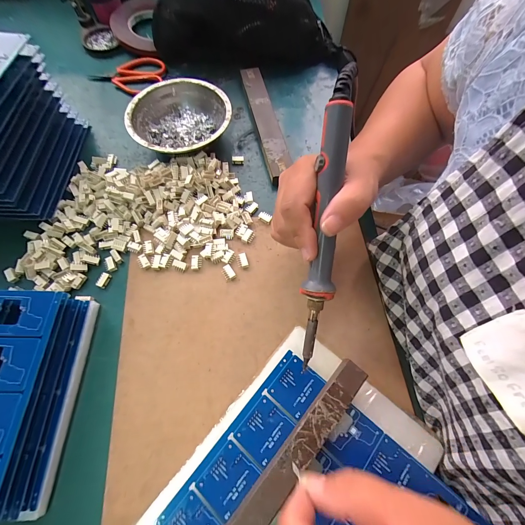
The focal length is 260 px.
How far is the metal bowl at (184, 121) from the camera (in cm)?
34.7
